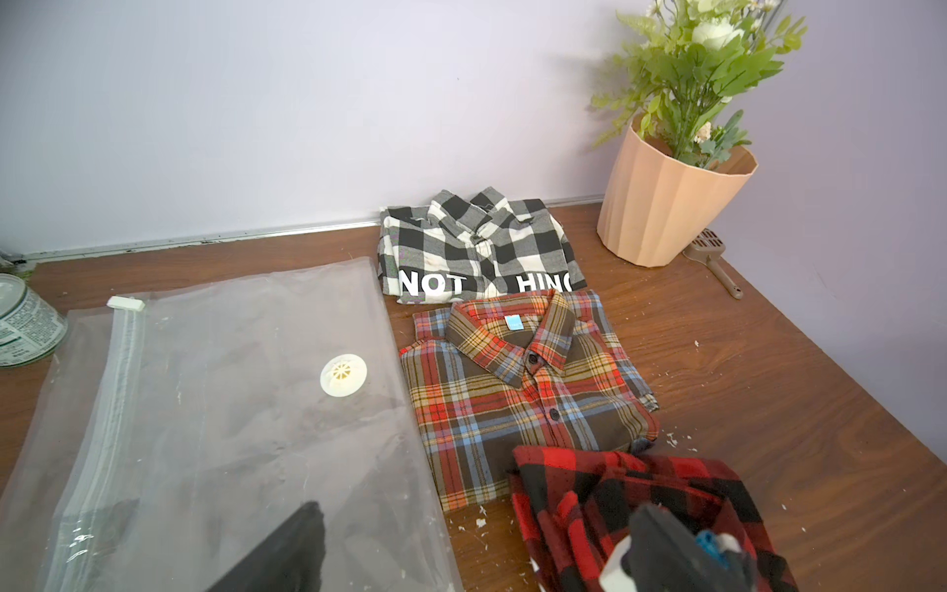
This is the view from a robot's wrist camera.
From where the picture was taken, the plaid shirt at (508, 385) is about 38.9 centimeters away.
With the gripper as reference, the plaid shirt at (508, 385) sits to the right.
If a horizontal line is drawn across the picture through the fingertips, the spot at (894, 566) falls below it.
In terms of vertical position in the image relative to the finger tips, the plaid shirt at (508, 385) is further up.
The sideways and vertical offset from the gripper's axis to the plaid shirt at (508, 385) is 4.1 centimeters to the right and 15.6 centimeters down.
